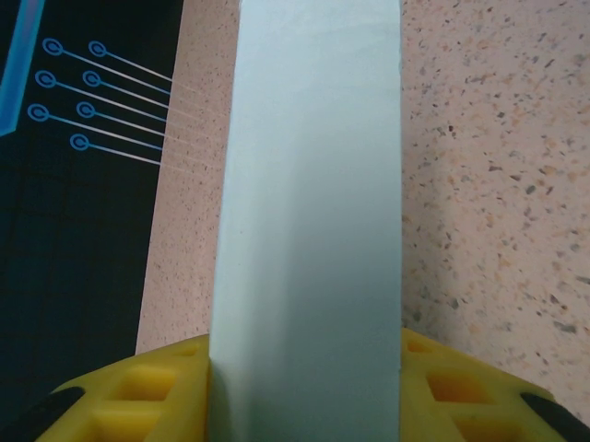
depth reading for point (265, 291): 7.5 centimetres
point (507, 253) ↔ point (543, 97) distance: 5.9 centimetres
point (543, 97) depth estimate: 13.0 centimetres
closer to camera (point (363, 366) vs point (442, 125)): point (363, 366)
